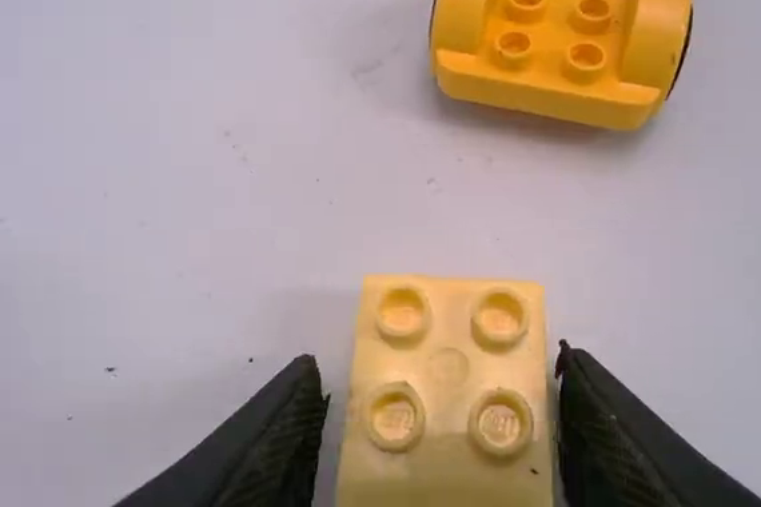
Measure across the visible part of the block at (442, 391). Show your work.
True size ≈ 3.2 cm
Edges: (350, 391), (546, 391)
Apparent size = 546 - 350 = 196 px
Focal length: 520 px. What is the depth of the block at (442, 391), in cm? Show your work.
Depth = focal length × true size / apparent size = 520 × 3.2 / 196 = 8.5 cm
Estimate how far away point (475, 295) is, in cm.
9.1
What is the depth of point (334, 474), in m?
0.095
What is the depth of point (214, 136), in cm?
13.6
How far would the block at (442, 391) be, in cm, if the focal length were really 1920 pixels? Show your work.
Depth = focal length × true size / apparent size = 1920 × 3.2 / 196 = 31.3 cm
